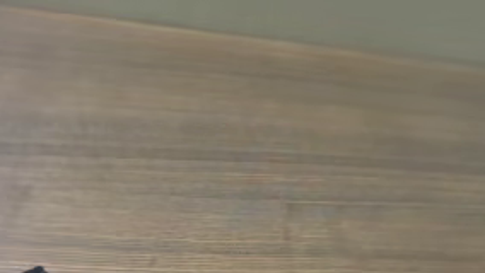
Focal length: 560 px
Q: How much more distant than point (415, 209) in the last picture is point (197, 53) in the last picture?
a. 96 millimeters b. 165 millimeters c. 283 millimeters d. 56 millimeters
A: b.
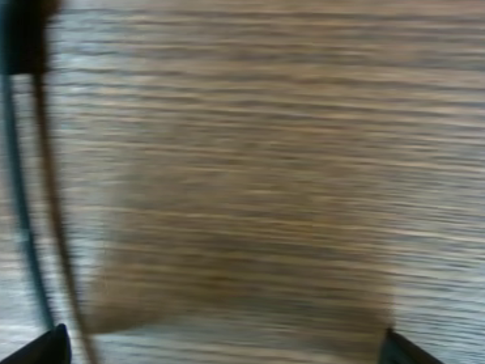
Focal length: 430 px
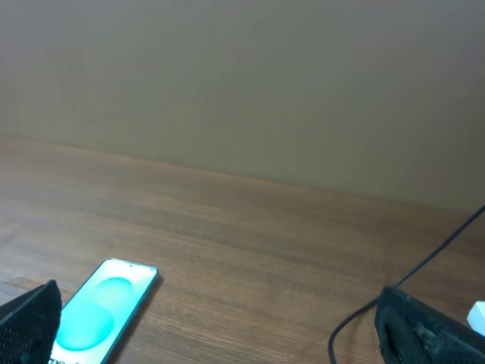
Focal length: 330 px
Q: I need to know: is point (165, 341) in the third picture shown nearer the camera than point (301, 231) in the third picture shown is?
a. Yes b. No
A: a.
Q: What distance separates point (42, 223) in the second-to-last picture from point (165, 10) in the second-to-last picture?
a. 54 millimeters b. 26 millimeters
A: a.
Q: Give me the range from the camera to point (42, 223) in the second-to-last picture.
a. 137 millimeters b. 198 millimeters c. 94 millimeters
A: c.
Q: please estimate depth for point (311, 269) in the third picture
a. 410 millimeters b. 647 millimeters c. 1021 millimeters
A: a.
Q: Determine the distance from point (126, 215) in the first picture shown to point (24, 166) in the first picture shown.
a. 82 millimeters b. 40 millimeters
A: a.
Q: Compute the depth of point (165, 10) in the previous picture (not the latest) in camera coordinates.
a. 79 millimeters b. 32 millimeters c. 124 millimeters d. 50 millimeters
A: a.
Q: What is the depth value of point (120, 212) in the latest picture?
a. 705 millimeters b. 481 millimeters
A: b.
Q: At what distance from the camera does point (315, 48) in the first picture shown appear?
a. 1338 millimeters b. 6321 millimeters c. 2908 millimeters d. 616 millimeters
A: d.
